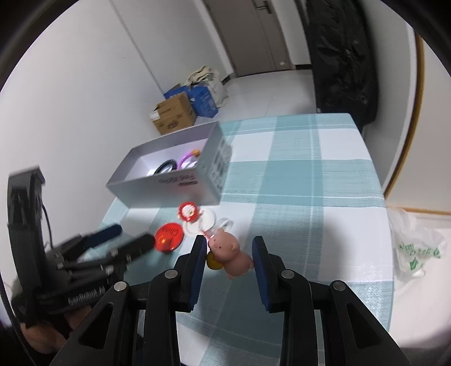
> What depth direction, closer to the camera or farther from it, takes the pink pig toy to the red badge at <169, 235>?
farther
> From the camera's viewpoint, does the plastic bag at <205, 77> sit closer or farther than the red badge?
farther
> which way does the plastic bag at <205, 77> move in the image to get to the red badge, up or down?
down
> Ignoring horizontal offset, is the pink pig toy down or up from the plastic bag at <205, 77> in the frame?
down
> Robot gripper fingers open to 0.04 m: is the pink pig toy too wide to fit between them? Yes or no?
no
